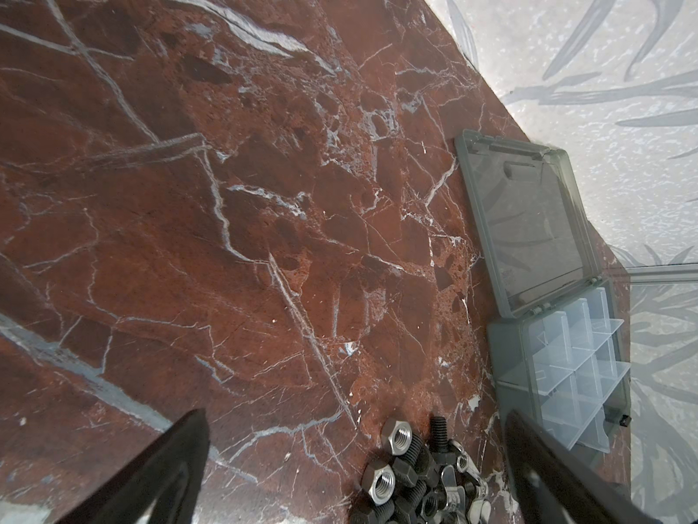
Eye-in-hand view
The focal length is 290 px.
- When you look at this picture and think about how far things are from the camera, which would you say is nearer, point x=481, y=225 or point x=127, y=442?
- point x=127, y=442
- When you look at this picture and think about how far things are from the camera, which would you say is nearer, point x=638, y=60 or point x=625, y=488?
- point x=638, y=60
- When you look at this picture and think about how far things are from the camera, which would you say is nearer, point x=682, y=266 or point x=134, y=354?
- point x=134, y=354
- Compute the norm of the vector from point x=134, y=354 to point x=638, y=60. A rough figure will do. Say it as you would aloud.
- fifty-eight centimetres
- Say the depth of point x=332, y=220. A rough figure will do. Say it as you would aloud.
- twenty-three centimetres
